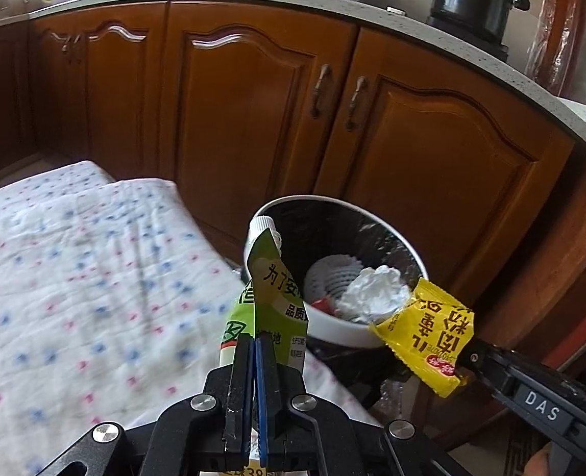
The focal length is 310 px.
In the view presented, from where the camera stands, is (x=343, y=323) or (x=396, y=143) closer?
(x=343, y=323)

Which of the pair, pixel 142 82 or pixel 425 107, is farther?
pixel 142 82

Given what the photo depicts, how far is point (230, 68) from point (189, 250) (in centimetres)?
50.1

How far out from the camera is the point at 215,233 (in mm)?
898

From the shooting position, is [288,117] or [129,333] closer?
[129,333]

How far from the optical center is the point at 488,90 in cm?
43.1

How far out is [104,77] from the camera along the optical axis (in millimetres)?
762

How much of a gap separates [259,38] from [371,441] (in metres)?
0.678

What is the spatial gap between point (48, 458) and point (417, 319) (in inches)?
10.55

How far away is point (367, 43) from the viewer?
1.595ft

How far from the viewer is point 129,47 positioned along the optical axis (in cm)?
67.7

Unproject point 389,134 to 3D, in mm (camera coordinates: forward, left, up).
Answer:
(562, -187, 198)

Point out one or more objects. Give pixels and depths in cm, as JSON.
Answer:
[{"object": "white fluted cup", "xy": [334, 279], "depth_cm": 38.0}, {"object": "wrapper", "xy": [428, 330], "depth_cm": 18.9}, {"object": "green spouted pouch", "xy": [270, 299], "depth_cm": 13.9}, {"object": "white-rimmed bin", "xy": [342, 331], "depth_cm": 24.8}, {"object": "spotted cloth", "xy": [25, 293], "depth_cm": 20.7}]

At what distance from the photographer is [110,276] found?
253 millimetres

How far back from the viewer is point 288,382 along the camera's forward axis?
0.090 meters

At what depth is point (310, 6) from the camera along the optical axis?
1.542ft

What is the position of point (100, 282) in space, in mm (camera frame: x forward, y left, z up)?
(244, 172, -39)

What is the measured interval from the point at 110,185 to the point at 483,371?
431 millimetres
